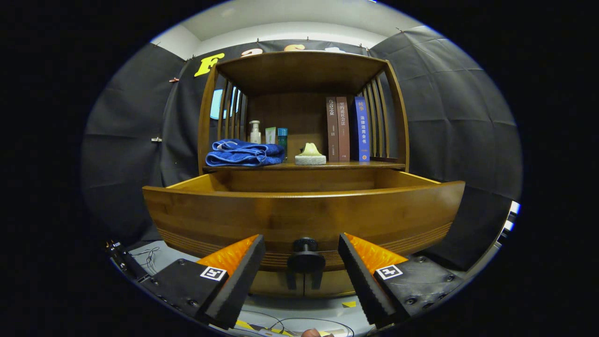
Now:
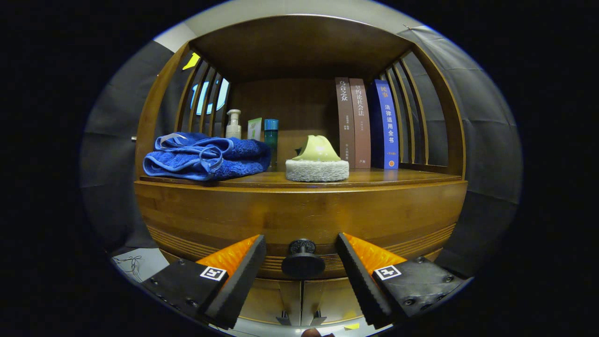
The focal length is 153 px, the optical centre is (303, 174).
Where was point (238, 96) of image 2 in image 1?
[254, 107]
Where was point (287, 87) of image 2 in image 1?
[291, 101]
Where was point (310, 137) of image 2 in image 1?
[306, 144]
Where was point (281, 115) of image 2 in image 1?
[287, 122]
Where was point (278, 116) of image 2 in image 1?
[286, 124]
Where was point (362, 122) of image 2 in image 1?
[344, 130]
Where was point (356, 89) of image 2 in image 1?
[341, 105]
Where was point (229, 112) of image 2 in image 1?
[251, 122]
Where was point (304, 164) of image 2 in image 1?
[303, 157]
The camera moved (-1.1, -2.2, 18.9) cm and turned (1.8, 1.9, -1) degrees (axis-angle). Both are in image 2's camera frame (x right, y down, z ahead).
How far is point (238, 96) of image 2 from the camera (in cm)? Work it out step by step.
Match in image 1: (254, 107)
Lens distortion: too large to triangulate
Estimated depth: about 45.2 cm
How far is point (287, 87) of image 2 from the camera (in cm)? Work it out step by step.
Match in image 1: (291, 101)
Lens distortion: too large to triangulate
Estimated depth: about 45.7 cm
